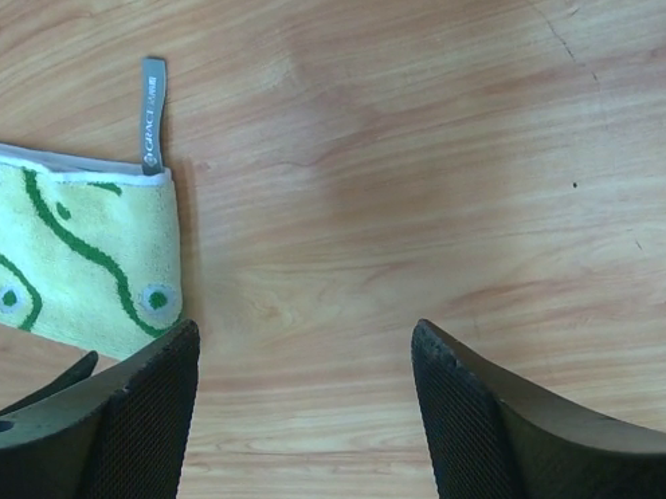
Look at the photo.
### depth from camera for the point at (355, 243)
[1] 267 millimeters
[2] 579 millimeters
1

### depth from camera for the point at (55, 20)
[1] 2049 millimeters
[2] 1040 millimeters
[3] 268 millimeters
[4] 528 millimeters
3

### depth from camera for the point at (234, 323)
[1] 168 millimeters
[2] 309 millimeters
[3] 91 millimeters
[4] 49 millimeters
2

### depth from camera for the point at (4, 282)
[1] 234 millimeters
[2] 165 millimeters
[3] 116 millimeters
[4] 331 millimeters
4

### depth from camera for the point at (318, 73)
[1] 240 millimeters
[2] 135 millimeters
1

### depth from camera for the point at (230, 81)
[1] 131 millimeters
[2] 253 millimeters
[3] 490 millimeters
2

